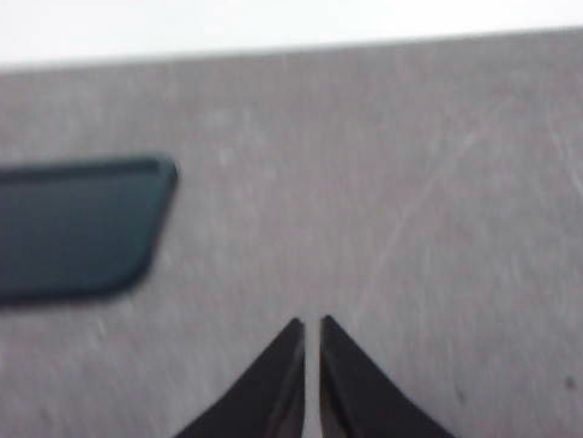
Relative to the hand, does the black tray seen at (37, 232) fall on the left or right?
left
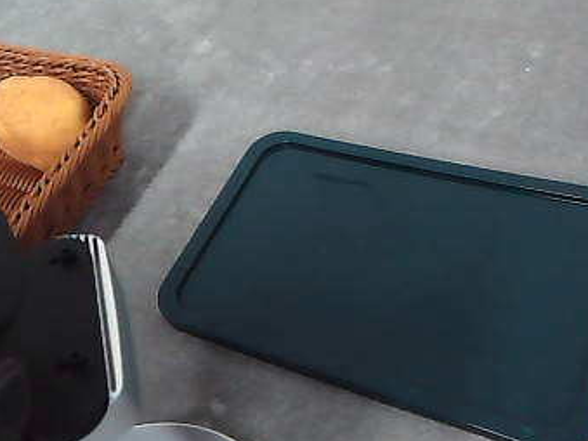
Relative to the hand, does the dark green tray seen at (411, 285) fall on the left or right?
right
